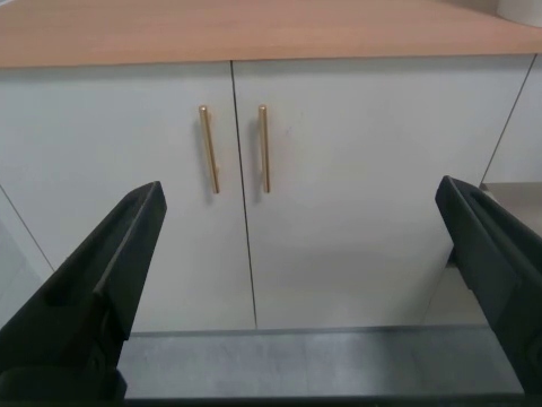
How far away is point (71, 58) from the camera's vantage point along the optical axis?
1.483 feet

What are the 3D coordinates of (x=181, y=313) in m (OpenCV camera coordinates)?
(-0.205, 0.251, 0.829)

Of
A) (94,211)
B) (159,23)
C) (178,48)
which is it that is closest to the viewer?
(178,48)

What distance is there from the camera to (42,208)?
0.619 meters

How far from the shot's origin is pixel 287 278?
75.1cm

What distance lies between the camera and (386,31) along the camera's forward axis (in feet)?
1.560

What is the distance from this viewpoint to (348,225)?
657 millimetres

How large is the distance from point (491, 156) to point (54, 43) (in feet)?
2.086

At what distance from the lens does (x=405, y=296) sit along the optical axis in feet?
2.639

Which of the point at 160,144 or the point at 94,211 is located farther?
the point at 94,211

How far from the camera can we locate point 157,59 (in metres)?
0.454

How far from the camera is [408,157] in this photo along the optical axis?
1.847 feet

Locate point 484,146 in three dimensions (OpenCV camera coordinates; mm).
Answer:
(327, -87, 554)

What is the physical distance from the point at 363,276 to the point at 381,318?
0.173m

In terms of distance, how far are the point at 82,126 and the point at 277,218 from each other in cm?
33.1

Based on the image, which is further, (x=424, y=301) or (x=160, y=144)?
(x=424, y=301)

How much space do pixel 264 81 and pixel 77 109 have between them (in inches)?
10.19

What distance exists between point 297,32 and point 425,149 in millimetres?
258

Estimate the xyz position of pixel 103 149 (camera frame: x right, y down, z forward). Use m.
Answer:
(-0.249, -0.079, 0.545)

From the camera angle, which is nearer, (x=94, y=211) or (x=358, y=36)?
(x=358, y=36)

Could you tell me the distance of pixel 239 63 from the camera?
18.25 inches

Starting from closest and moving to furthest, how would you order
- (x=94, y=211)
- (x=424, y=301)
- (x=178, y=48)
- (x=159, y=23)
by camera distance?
1. (x=178, y=48)
2. (x=159, y=23)
3. (x=94, y=211)
4. (x=424, y=301)

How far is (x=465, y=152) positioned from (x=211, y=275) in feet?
1.672
